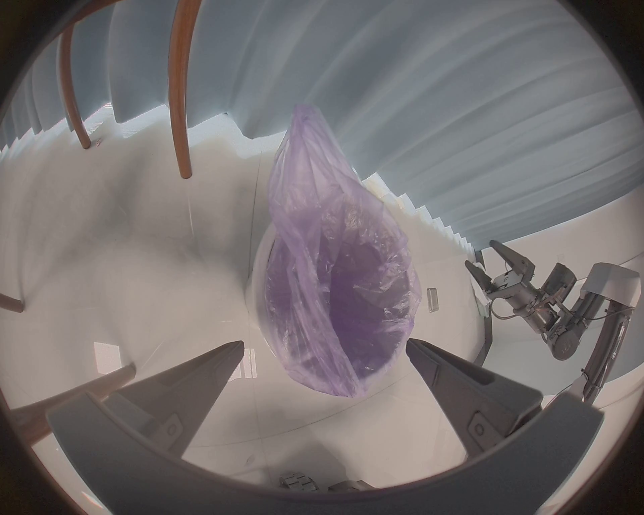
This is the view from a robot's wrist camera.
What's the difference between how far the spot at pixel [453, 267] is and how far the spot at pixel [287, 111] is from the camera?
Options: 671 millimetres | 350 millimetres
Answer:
671 millimetres
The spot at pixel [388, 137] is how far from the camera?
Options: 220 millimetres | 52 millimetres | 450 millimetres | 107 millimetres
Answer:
450 millimetres
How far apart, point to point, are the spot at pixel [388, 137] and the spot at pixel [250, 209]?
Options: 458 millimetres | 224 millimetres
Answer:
458 millimetres
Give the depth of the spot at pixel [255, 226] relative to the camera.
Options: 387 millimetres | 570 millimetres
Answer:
387 millimetres
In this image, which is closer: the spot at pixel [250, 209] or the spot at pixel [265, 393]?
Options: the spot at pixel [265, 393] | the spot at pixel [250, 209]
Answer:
the spot at pixel [265, 393]
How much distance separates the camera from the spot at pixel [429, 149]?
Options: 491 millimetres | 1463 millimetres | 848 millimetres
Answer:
491 millimetres
